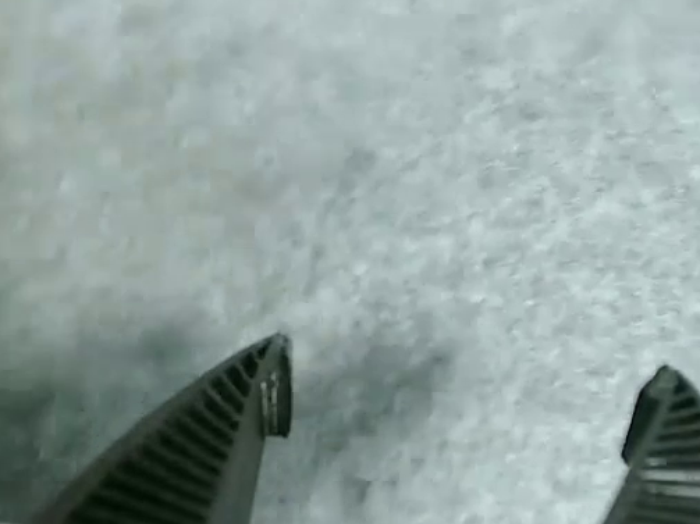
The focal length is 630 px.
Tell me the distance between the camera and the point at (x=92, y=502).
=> About 8.3 centimeters
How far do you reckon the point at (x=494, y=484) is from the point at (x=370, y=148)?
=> About 9.2 centimeters
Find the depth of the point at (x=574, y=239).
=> About 17.5 centimeters
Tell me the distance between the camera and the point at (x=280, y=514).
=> About 14.7 centimeters
